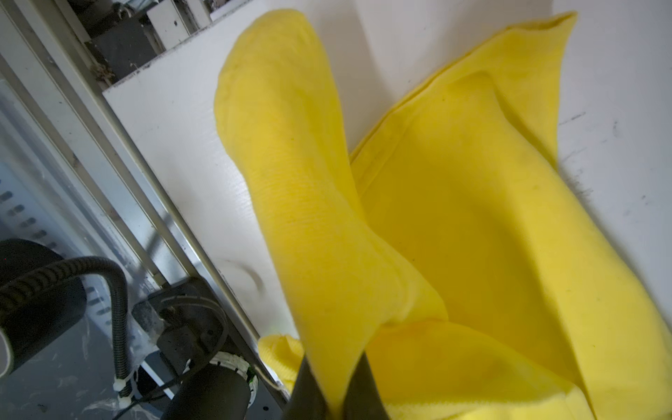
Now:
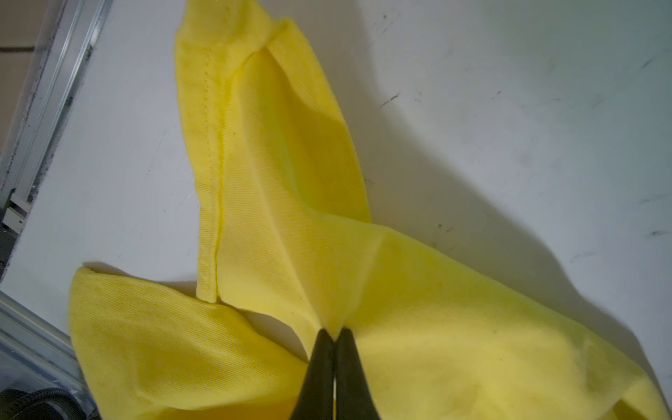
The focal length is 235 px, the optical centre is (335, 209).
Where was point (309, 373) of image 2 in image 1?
on the gripper
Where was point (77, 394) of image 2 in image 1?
[128, 273]
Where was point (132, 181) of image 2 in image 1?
[399, 31]
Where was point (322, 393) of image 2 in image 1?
on the gripper
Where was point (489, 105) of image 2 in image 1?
out of view
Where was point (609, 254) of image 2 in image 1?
out of view
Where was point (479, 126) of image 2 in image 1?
out of view
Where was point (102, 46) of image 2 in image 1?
out of view
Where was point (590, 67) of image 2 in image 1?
out of view
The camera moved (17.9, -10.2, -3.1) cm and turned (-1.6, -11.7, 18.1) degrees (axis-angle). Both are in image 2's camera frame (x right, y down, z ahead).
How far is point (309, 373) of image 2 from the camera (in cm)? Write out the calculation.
In image 1: it moves with the camera, so can't triangulate
Estimated depth ≈ 7.0 cm
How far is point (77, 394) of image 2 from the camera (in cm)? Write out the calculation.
In image 1: (128, 273)
Lens distortion: small, but non-square pixels can throw off triangulation
Estimated depth ≈ 26.1 cm
